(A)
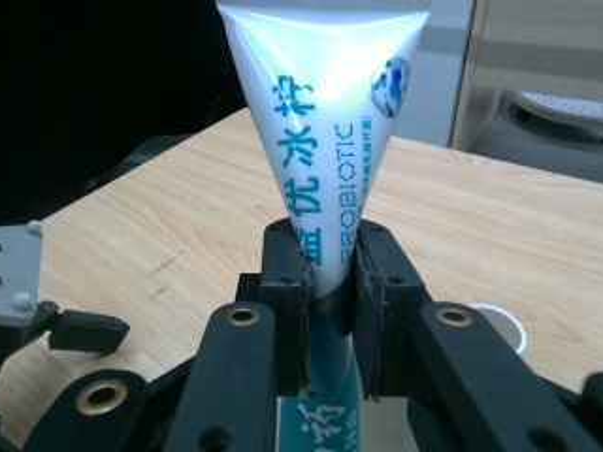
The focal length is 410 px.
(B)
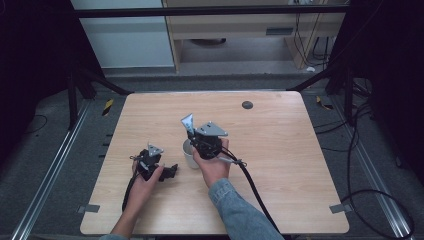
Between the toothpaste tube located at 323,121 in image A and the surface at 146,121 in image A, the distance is 1.72 m.
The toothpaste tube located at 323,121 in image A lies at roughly 0.08 m from the camera.
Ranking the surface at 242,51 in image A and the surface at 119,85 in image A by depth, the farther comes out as the surface at 119,85 in image A.
